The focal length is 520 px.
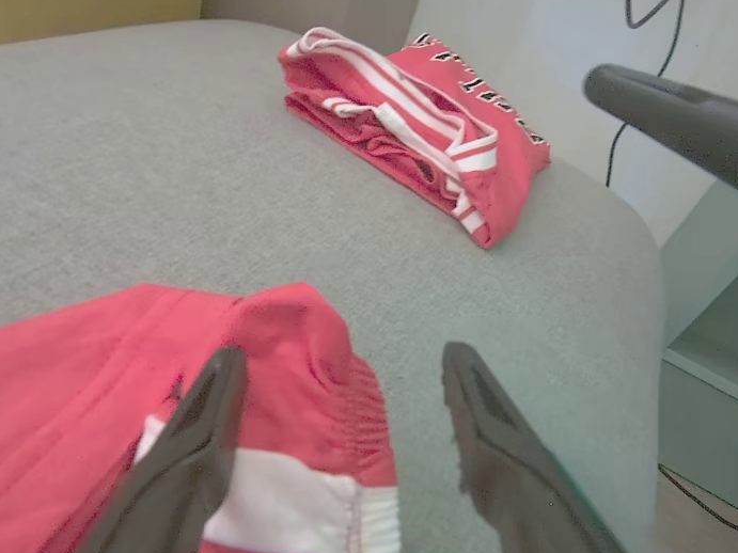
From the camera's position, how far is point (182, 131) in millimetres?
297

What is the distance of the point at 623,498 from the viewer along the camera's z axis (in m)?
0.225

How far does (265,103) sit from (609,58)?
0.601 m

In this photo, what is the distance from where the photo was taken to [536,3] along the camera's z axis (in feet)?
2.544

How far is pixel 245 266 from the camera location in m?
0.225

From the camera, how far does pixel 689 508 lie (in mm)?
748

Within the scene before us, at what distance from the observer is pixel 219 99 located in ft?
1.137

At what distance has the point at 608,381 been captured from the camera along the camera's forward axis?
28.1 cm

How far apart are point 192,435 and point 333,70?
315mm

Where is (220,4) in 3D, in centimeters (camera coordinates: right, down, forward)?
(-18.8, -34.3, 67.0)

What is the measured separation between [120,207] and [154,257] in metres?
0.035

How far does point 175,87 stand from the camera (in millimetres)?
344

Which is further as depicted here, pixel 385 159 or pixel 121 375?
pixel 385 159

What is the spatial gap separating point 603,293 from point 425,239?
13.5cm

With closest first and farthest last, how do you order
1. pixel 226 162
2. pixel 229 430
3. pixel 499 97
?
pixel 229 430 → pixel 226 162 → pixel 499 97

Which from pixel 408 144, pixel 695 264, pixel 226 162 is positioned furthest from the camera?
pixel 695 264

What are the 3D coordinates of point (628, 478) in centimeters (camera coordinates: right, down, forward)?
(11.9, 9.3, 23.7)

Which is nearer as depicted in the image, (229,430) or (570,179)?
(229,430)

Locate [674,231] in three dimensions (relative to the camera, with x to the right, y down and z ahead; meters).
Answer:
(0.461, -0.068, 0.814)

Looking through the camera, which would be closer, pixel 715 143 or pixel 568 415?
pixel 715 143

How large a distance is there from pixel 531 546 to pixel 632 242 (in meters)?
0.421

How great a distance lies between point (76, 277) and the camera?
18.8 cm

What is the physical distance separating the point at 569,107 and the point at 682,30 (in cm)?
16.5
